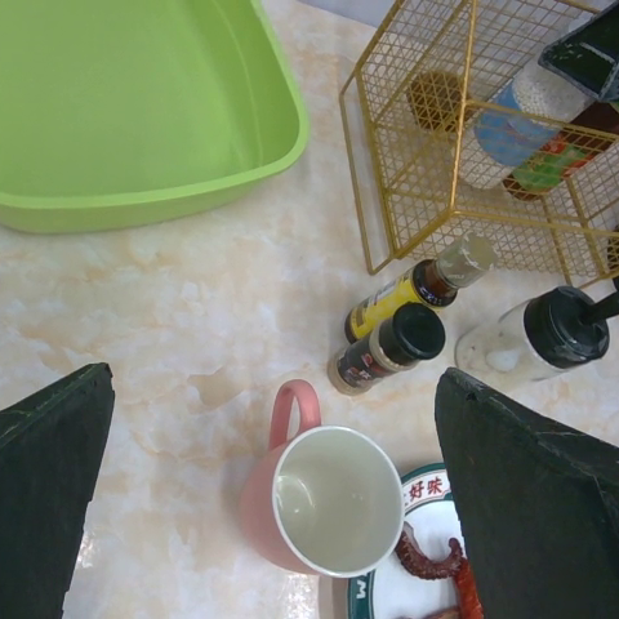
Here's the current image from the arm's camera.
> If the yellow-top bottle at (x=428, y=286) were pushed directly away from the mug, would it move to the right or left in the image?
right
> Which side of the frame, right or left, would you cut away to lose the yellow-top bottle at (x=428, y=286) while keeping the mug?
right
